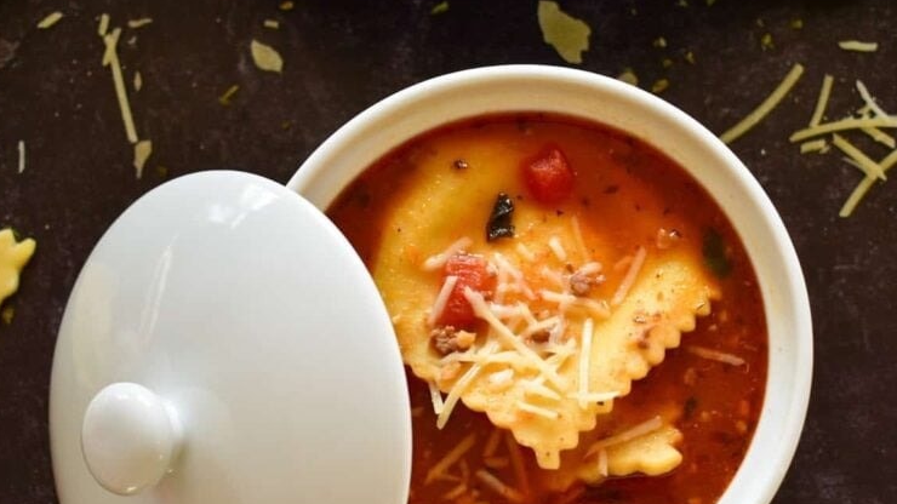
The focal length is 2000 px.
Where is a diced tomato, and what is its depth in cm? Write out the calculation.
Pixel: (466, 279)
Edge pixels: (455, 326), (474, 255)
Size in the image = √((474 - 455)² + (326 - 255)²) = 73 px
Physical size ≈ 1.8 cm
Depth = focal length × physical size / size in the image = 2000 × 1.8 / 73 = 49.3 cm
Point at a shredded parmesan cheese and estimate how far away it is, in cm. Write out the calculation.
Pixel: (119, 82)
Edge pixels: (108, 33), (132, 143)
Size in the image = √((132 - 108)² + (143 - 33)²) = 113 px
Physical size ≈ 3.1 cm
Depth = focal length × physical size / size in the image = 2000 × 3.1 / 113 = 54.9 cm
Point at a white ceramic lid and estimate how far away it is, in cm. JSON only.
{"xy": [228, 429], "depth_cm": 44.6}
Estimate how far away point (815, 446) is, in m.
0.543
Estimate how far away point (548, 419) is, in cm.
48.7
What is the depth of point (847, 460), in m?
0.543
